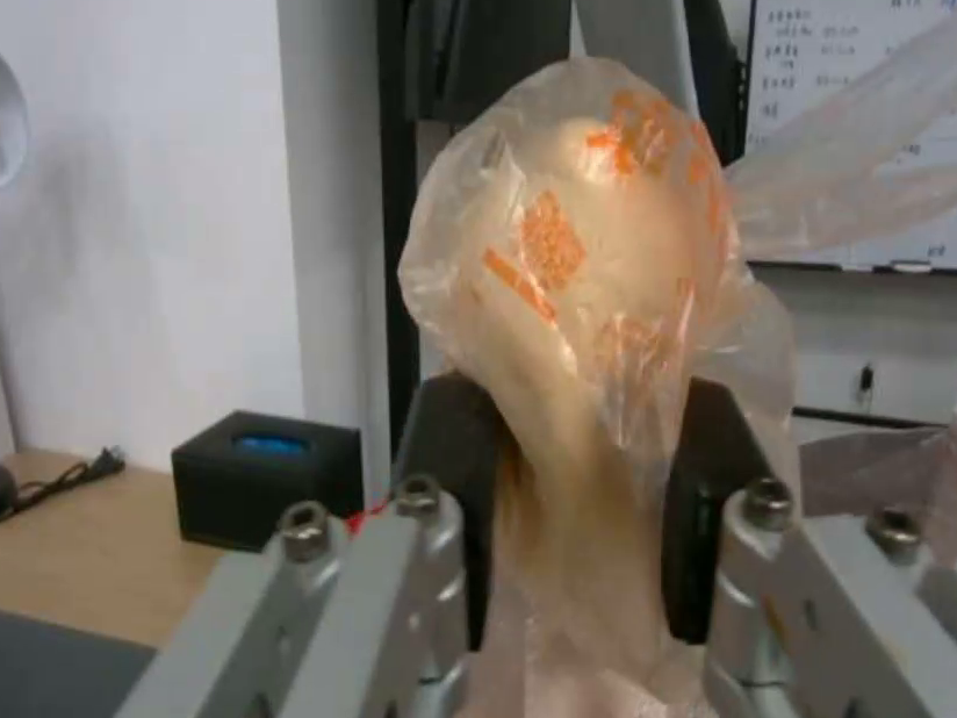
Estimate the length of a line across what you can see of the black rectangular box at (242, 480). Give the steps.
Actual size: about 23.2 cm
Edge pixels: (174, 483), (362, 476)
Apparent size = sqrt((362 - 174)^2 + (483 - 476)^2) = 188 px
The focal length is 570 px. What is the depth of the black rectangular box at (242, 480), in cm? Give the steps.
Depth = focal length * actual size / apparent size = 570 * 23.2 / 188 = 70.3 cm
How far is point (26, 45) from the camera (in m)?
0.770
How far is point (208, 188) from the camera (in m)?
0.762
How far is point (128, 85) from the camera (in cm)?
75.2
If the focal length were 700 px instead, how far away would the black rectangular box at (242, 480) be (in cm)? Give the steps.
Depth = focal length * actual size / apparent size = 700 * 23.2 / 188 = 86.4 cm
